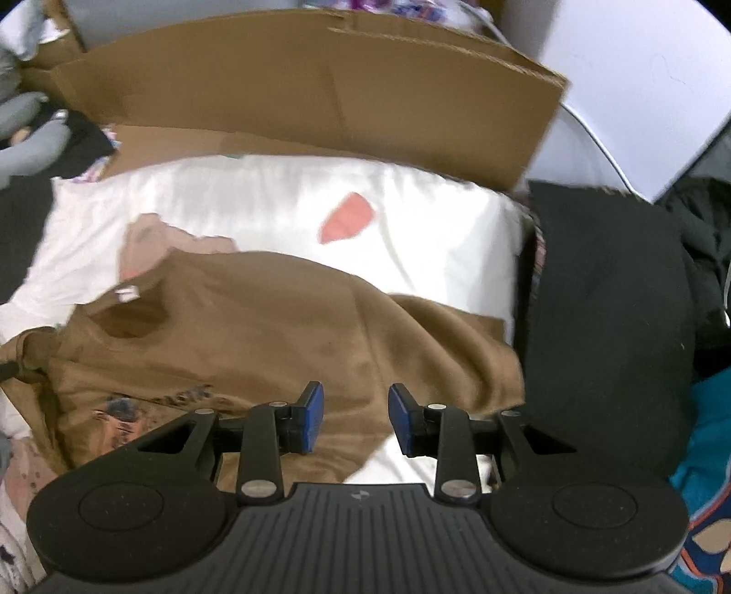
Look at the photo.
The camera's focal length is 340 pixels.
(1) Which is closer: the spot at pixel (x=229, y=268), the spot at pixel (x=302, y=522)? Reply in plain English.
Solution: Weighing the spot at pixel (x=229, y=268) against the spot at pixel (x=302, y=522) for camera distance, the nearer is the spot at pixel (x=302, y=522).
(2) Which is closer: the spot at pixel (x=442, y=358), the spot at pixel (x=409, y=519)? Reply in plain English.
Solution: Weighing the spot at pixel (x=442, y=358) against the spot at pixel (x=409, y=519) for camera distance, the nearer is the spot at pixel (x=409, y=519).
(3) Which is closer: the spot at pixel (x=368, y=174), the spot at pixel (x=598, y=403)? Reply in plain English.
Solution: Weighing the spot at pixel (x=368, y=174) against the spot at pixel (x=598, y=403) for camera distance, the nearer is the spot at pixel (x=598, y=403).
(4) Depth estimate for the spot at pixel (x=516, y=121), please. Reply in plain English.
Solution: The depth at the spot at pixel (x=516, y=121) is 27.8 cm.
